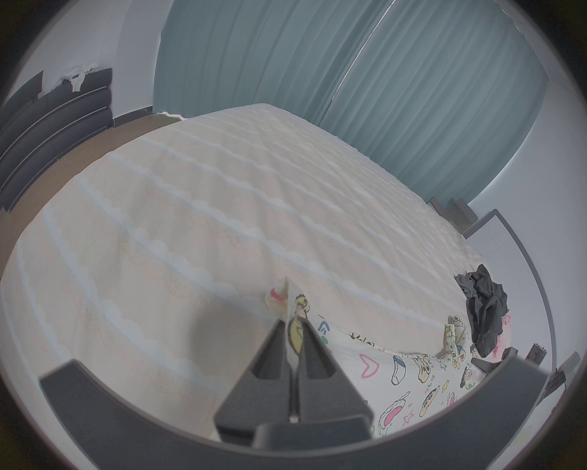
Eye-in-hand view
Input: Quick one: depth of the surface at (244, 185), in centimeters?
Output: 24.2
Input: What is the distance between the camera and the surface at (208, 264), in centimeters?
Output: 14.9
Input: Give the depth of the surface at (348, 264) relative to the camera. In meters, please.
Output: 0.230
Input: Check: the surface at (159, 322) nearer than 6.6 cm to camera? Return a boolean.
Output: false
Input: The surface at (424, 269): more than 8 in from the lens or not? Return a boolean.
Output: true
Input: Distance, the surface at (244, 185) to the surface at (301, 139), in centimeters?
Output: 36.8
